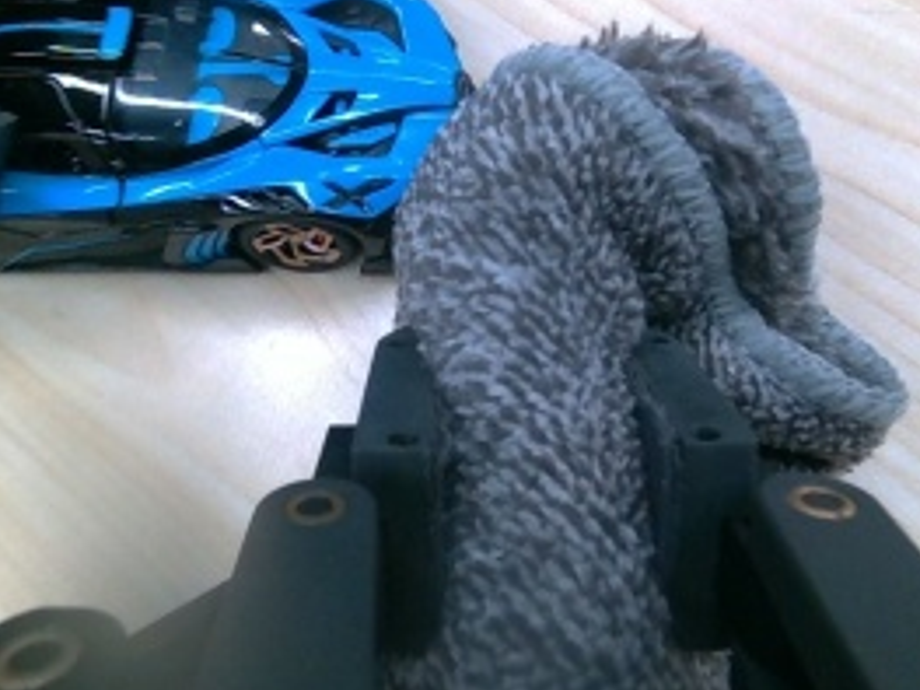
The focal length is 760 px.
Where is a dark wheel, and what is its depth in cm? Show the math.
Position in the image: (299, 243)
Opposite edges: (239, 245), (358, 245)
Span in pixels = 358 − 239 = 119 px
Physical span ≈ 2.3 cm
Distance = focal length × physical span ÷ span in pixels = 760 × 2.3 ÷ 119 = 14.7 cm
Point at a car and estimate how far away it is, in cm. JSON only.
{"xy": [229, 82], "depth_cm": 14.1}
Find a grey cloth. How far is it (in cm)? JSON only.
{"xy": [610, 208], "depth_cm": 7.4}
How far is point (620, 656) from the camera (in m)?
0.06
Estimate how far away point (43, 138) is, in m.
0.14
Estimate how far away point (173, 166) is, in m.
0.14
